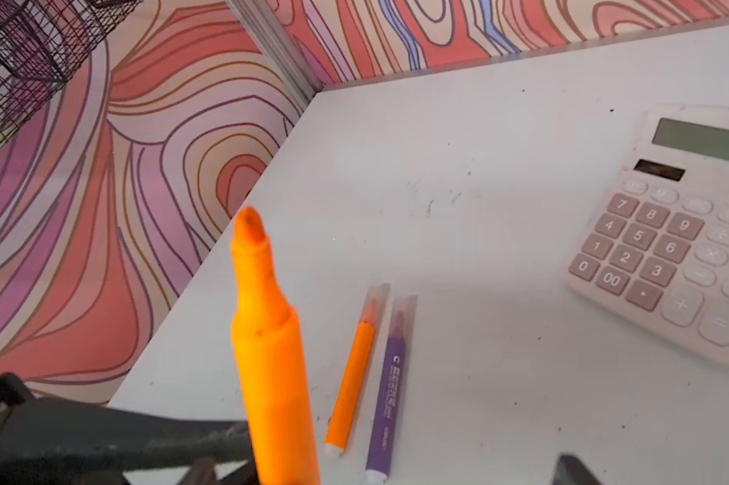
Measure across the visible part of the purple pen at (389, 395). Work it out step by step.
Real size ~ 13.6 cm
Edge pixels: (375, 481), (406, 298)
Apparent size = sqrt((406 - 375)**2 + (481 - 298)**2) = 186 px
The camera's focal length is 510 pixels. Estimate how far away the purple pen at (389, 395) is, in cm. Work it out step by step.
Depth = focal length * real size / apparent size = 510 * 13.6 / 186 = 37.3 cm
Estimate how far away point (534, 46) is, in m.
0.609
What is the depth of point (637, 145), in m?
0.382
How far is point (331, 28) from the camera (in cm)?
74.7
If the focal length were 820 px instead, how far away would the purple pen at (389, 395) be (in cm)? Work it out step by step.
Depth = focal length * real size / apparent size = 820 * 13.6 / 186 = 60.0 cm
